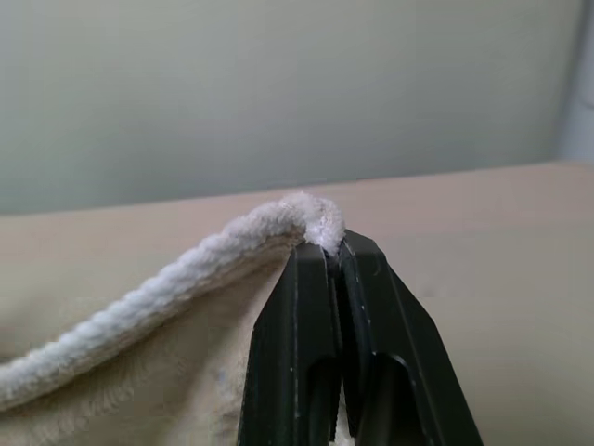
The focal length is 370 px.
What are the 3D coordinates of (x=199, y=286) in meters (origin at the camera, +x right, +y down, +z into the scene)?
(-0.023, 0.015, 0.087)

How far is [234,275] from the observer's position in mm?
92

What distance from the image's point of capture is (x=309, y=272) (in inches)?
2.84

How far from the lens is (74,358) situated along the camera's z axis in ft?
0.285

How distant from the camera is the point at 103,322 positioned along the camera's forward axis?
0.087m

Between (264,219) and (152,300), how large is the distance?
0.106 ft

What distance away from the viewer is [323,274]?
0.072m

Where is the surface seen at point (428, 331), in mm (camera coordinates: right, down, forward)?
(23, 19, 64)

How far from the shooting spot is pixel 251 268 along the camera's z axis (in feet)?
0.307

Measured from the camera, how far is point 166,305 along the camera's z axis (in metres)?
0.083

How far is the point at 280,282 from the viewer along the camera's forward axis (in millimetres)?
74

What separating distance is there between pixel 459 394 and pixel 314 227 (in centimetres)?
4.7

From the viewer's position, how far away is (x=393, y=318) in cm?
6.4

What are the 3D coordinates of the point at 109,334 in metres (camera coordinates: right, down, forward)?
(-0.043, 0.026, 0.085)
